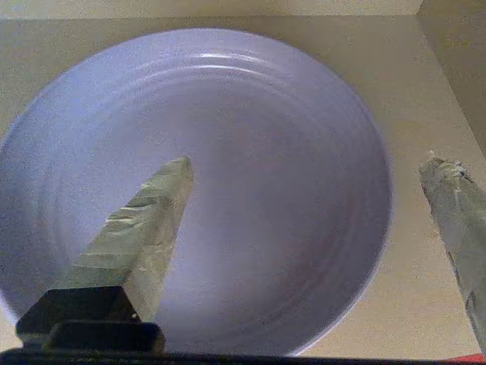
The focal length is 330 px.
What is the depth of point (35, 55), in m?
0.242
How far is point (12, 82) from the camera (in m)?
0.230
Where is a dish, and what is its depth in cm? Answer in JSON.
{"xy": [241, 167], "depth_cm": 21.1}
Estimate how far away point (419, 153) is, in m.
0.220
